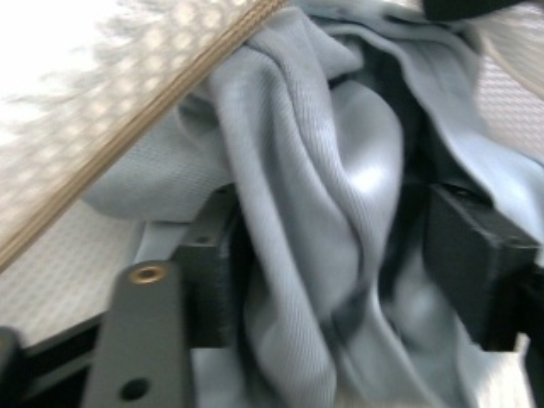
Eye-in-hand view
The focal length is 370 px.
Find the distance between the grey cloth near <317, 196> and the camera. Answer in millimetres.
Its depth is about 85 mm.
